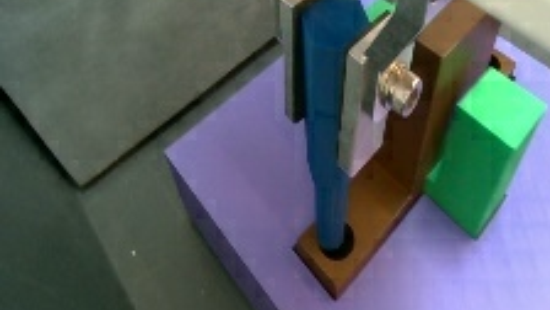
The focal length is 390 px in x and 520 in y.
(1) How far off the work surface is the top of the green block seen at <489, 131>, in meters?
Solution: 0.108
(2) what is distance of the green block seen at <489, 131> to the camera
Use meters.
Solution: 0.173
